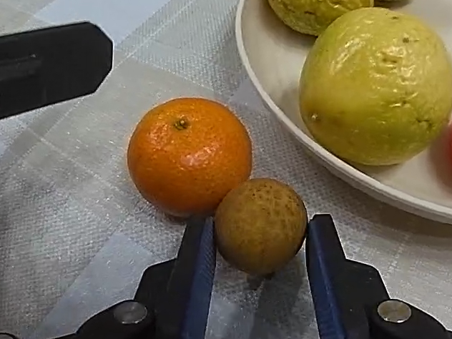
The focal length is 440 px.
Query: To pick up the longan at (x=262, y=226), how wide is it across, in mm? No need to be exact. Use a full sentence.
Result: The width across the longan at (x=262, y=226) works out to 31 millimetres.
Query: What's the distance from my viewpoint to the longan at (x=262, y=226), in mm? No need to be exact. Use a full sentence.
Result: As far as I can tell, the longan at (x=262, y=226) is 129 millimetres from the camera.
